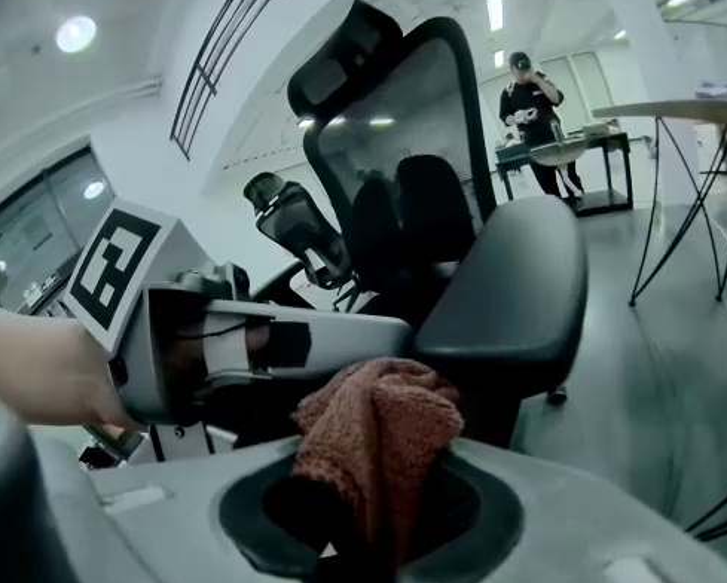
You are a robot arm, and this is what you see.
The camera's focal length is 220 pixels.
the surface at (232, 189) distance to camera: 366.5 cm.
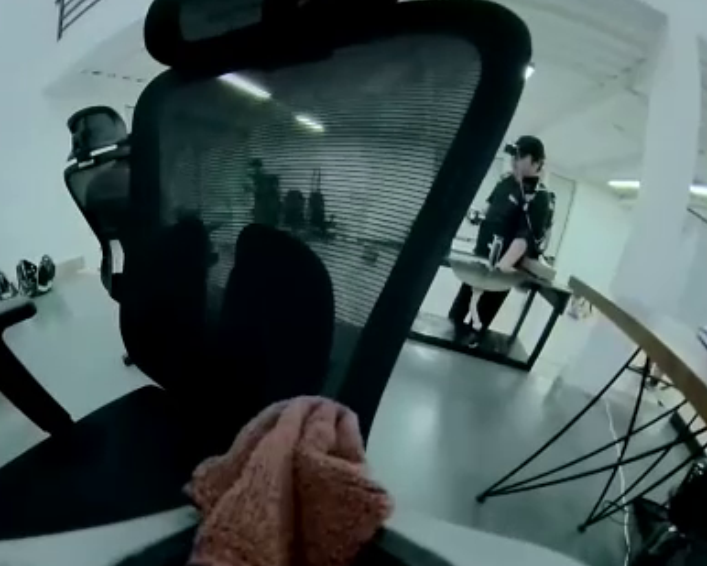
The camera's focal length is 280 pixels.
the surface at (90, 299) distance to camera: 176.6 cm.
